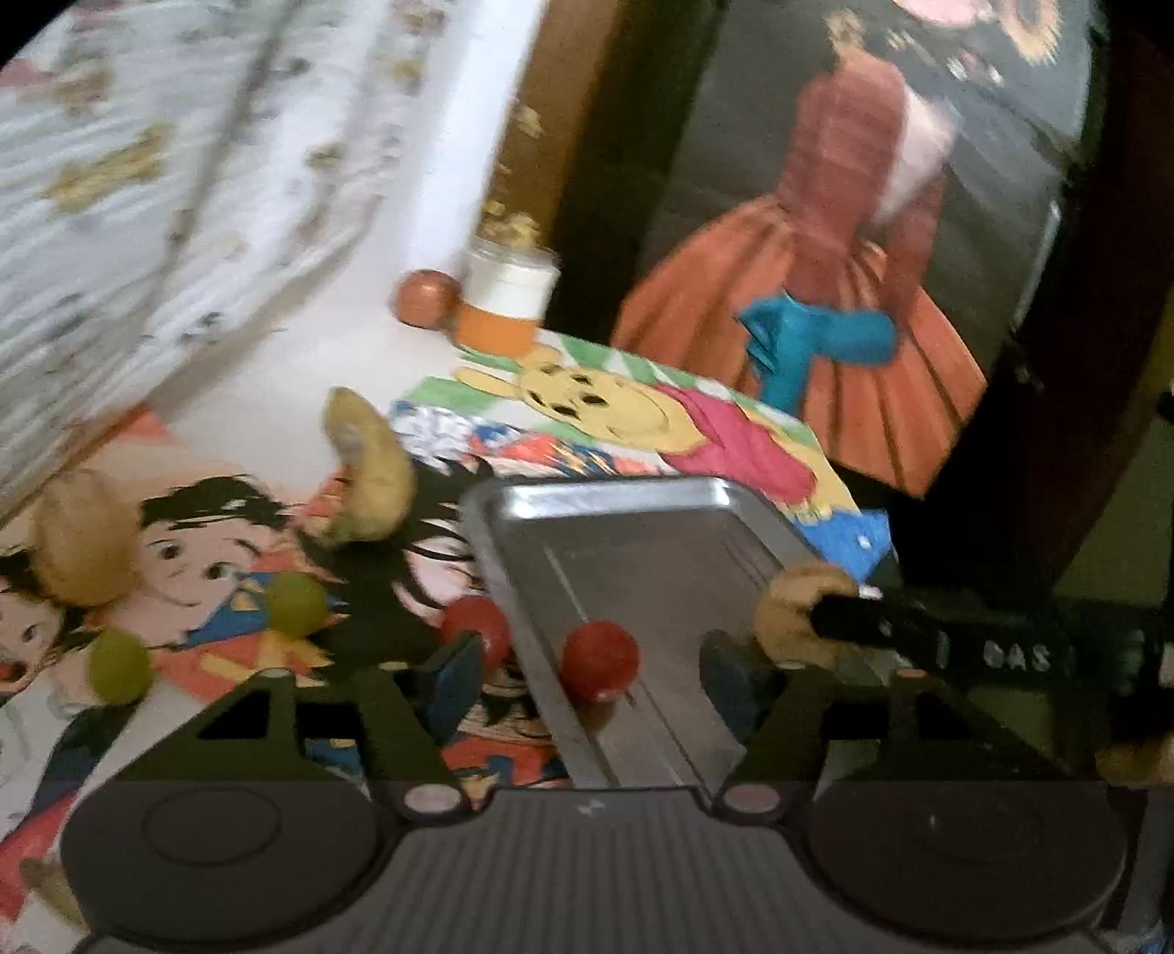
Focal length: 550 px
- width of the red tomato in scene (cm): 3.0
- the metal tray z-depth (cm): 32.4
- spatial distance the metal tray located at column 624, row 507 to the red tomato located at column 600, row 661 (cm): 14.4
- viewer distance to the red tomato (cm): 19.3
